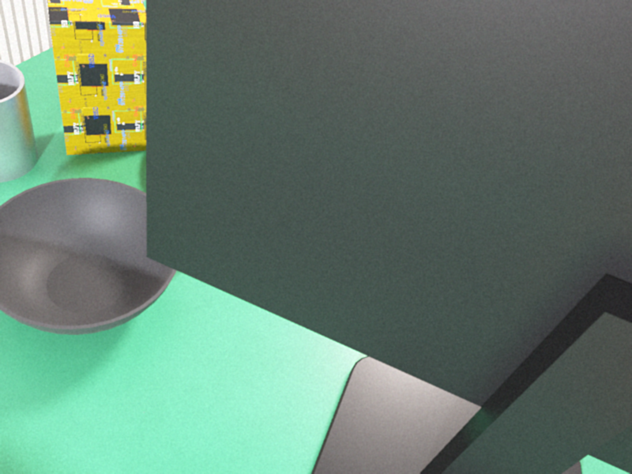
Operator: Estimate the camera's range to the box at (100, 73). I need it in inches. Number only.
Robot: 23.1
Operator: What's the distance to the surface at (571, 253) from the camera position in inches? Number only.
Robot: 11.4
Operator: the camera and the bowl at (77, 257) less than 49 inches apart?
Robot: Yes
